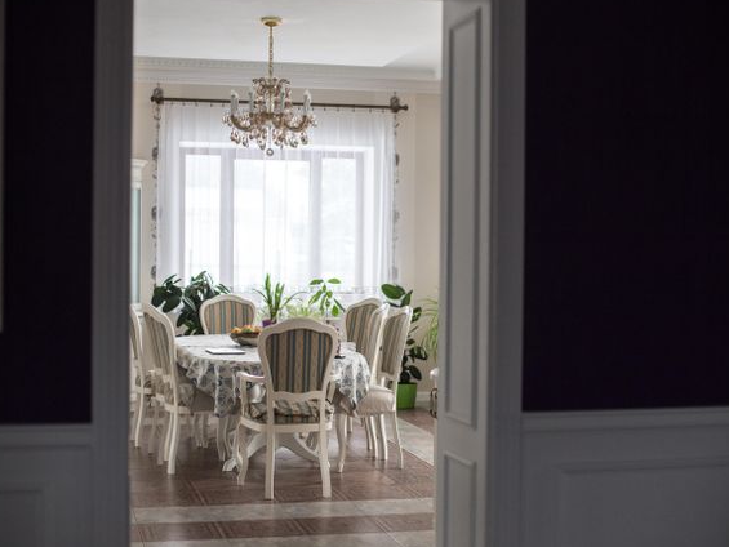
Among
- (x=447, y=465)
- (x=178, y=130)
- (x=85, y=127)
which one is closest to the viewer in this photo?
(x=85, y=127)

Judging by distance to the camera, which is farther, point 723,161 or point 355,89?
point 355,89

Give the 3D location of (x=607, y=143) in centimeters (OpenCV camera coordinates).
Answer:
(78, -42, 333)

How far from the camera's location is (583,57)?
3305 millimetres

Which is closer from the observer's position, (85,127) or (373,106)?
(85,127)

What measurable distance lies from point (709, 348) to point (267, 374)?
297cm

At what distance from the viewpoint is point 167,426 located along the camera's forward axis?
22.9ft

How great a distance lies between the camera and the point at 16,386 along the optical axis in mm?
2918

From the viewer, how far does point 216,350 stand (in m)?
6.73

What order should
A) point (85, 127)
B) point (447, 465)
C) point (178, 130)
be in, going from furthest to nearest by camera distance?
point (178, 130) → point (447, 465) → point (85, 127)

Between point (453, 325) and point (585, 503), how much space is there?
72cm

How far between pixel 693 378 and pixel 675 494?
1.28ft

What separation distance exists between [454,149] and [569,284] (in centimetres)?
60

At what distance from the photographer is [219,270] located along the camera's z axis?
8.88m

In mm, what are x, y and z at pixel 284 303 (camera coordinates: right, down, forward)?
(-684, 259, 8876)

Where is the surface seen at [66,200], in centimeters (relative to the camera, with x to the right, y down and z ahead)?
(-84, -21, 294)

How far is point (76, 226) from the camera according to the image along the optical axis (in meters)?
2.95

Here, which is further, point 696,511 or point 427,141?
point 427,141

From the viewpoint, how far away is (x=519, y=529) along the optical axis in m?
3.26

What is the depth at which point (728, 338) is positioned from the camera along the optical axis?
3.44 meters

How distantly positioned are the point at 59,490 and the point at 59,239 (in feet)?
2.34

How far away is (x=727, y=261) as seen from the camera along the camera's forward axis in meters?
3.43

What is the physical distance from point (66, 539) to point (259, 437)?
3.88 meters
